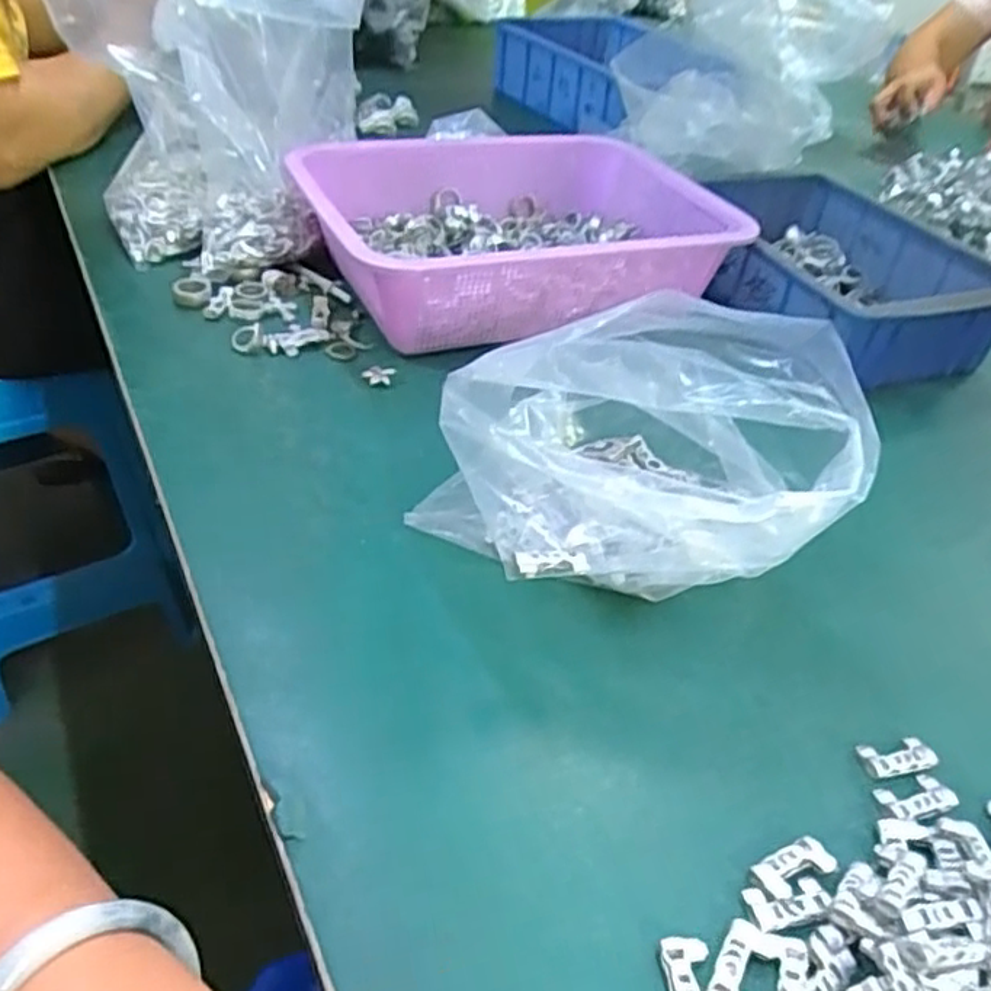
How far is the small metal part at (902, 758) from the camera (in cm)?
35.0
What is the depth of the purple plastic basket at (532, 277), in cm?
64.8
